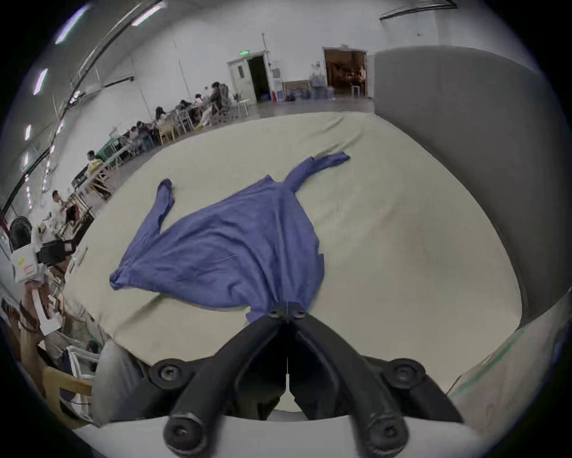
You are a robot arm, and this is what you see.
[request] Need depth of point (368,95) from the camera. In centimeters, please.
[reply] 452.3 centimeters
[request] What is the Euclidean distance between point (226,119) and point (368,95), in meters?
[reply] 5.166 meters
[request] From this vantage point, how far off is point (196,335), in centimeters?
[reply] 22.6 centimeters
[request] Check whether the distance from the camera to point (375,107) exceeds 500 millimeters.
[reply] yes
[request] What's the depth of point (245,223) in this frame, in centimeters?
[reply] 36.0 centimeters
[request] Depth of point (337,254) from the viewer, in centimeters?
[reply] 29.4 centimeters
